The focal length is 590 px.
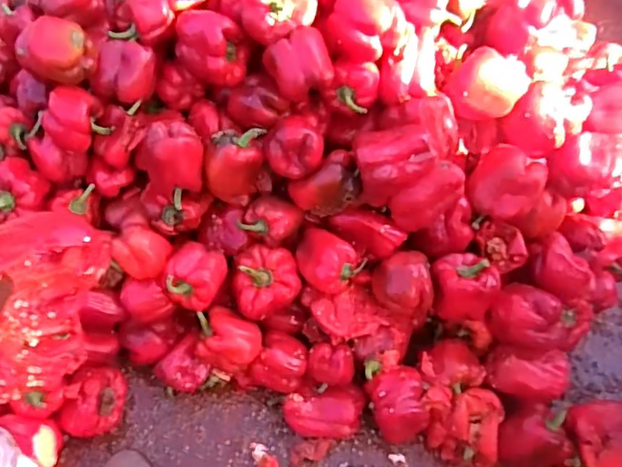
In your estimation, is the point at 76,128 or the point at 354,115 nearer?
the point at 76,128

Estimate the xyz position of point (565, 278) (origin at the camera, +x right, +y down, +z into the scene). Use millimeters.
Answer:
(349, 63, 846)

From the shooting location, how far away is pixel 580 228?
0.922m

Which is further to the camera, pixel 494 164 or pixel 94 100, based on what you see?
pixel 494 164

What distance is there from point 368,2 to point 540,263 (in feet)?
1.411

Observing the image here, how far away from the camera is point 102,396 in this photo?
0.790 meters

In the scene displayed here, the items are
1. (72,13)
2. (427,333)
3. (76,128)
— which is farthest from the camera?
(427,333)

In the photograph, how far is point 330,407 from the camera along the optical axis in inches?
33.22

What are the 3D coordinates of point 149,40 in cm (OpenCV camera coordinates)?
(-22.4, -26.7, 82.2)

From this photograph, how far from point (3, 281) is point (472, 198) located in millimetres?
696

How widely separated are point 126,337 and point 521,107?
2.148 ft

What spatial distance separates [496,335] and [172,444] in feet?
1.594

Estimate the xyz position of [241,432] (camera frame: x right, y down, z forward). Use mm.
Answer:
(-101, 290, 846)

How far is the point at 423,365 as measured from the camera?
0.847m

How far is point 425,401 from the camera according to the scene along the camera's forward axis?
82.2cm

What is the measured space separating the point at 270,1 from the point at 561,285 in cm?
54.9

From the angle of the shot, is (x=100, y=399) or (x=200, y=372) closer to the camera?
(x=100, y=399)

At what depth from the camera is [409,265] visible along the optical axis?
830 millimetres

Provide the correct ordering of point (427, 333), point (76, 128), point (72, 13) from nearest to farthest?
1. point (76, 128)
2. point (72, 13)
3. point (427, 333)

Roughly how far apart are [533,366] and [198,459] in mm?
482

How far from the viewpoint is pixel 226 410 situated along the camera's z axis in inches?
34.06

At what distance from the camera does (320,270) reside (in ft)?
2.681

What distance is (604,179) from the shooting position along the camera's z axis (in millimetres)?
887
